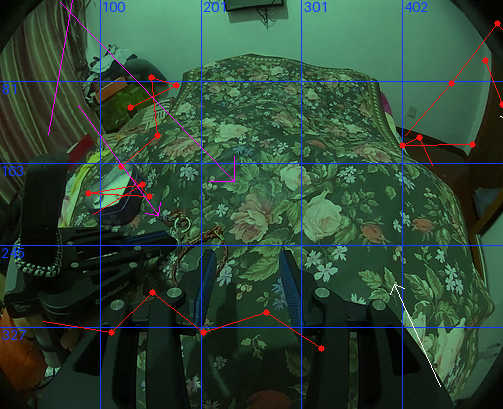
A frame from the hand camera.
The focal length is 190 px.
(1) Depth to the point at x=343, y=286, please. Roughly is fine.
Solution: Approximately 4 inches
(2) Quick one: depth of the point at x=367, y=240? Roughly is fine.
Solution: Approximately 5 inches
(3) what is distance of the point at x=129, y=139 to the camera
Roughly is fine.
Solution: Approximately 13 inches
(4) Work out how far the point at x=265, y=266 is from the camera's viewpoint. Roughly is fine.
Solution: Approximately 6 inches
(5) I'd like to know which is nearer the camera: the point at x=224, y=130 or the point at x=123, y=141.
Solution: The point at x=224, y=130
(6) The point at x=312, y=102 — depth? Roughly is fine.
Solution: Approximately 19 inches
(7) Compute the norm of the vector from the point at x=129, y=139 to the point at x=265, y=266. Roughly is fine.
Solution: Approximately 15 inches
